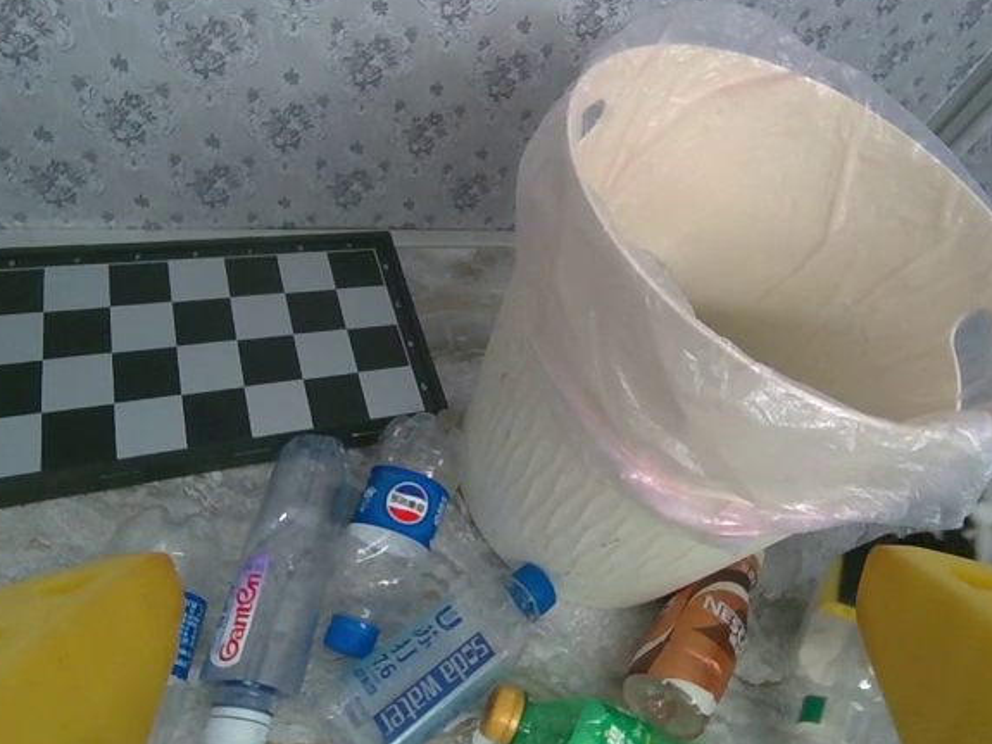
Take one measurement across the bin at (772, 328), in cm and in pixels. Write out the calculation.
Real span ≈ 28.0 cm
Edge pixels: (661, 15), (790, 533)
Apparent span = √((790 − 661)² + (533 − 15)²) = 534 px
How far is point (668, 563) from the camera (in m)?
0.387
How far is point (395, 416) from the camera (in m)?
0.487
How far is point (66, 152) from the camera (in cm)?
51.3
